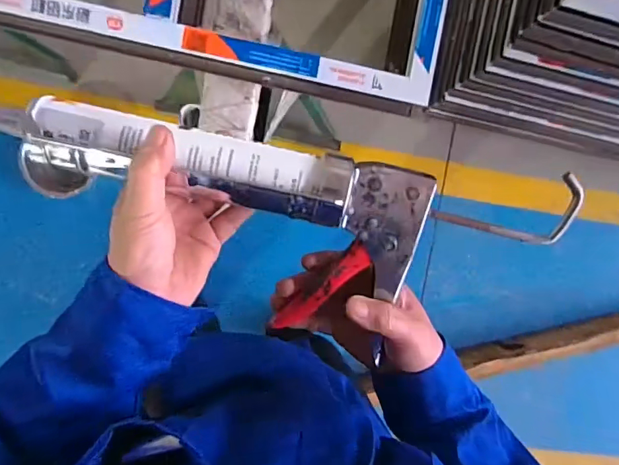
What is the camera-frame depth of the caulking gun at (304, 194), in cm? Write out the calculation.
Opposite edges: (20, 144), (557, 241)
Actual size across the line of sight ≈ 41.4 cm
Size in the image = √((557 - 20)² + (241 - 144)²) = 546 px
Focal length ≈ 470 px
Distance from the camera = focal length · actual size / size in the image = 470 · 41.4 / 546 = 35.6 cm
